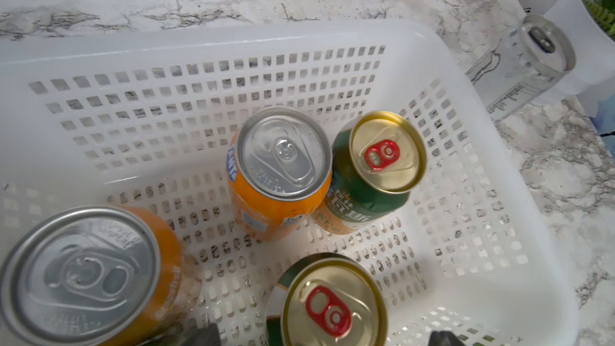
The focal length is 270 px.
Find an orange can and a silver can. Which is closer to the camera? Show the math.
Orange can: at (278, 154), depth ≈ 14.7 cm
Silver can: at (526, 65), depth ≈ 20.0 cm
Depths: 14.7 < 20.0
Closer to the camera: orange can
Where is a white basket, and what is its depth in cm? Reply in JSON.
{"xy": [75, 121], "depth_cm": 17.6}
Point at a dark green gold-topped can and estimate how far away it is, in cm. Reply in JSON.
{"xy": [325, 306], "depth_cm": 13.1}
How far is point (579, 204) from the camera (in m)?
0.376
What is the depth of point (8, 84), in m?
0.145
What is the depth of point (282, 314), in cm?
12.6
